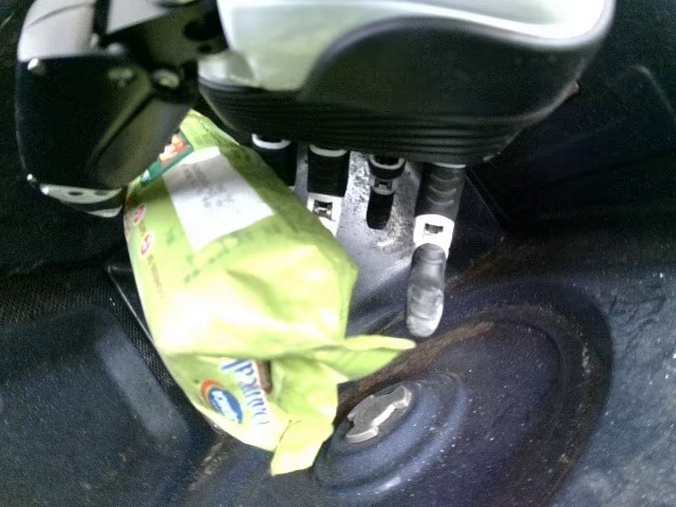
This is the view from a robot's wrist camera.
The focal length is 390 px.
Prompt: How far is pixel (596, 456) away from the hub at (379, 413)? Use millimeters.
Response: About 117 mm

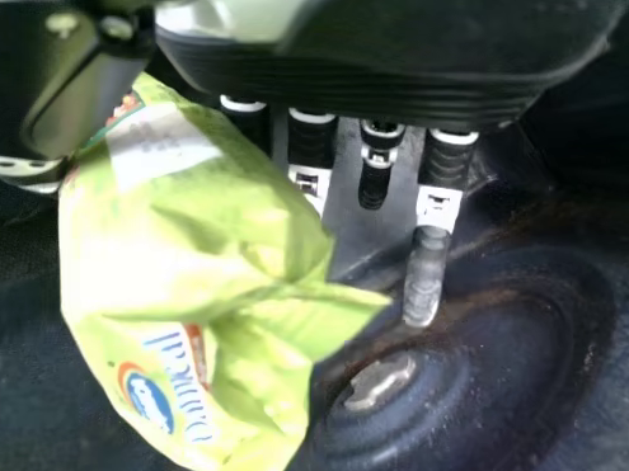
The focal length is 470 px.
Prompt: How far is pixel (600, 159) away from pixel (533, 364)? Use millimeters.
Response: About 118 mm

